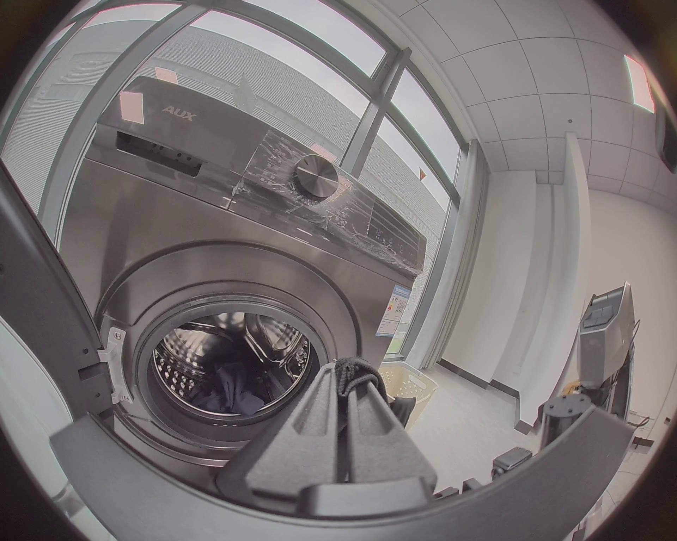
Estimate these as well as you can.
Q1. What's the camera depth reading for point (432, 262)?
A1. 188 centimeters.

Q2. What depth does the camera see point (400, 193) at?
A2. 138 centimeters.

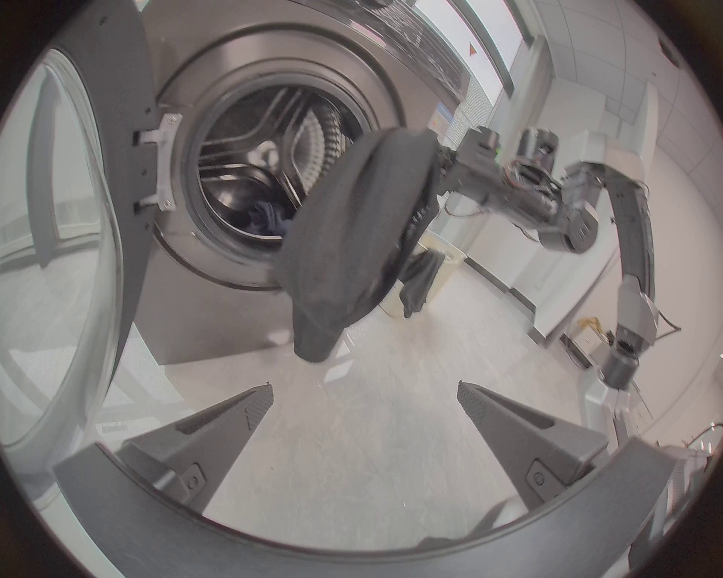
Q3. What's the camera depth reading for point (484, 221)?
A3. 196 centimeters.

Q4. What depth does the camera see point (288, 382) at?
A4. 47 centimeters.

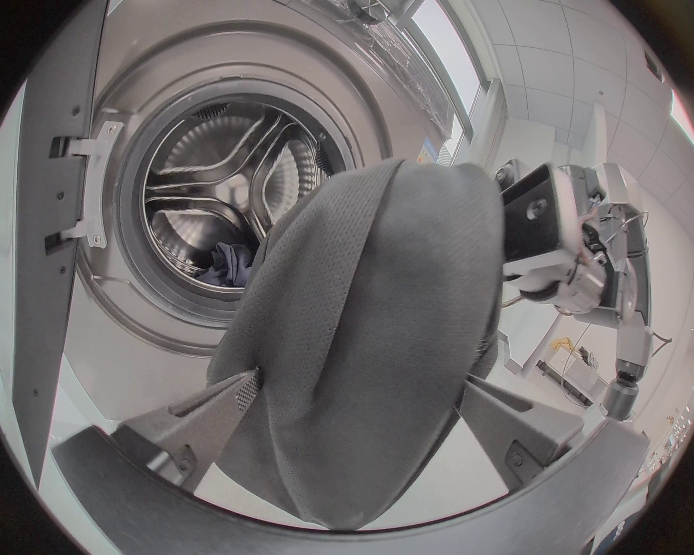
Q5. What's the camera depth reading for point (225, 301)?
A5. 27 centimeters.

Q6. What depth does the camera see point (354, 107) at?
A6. 20 centimeters.

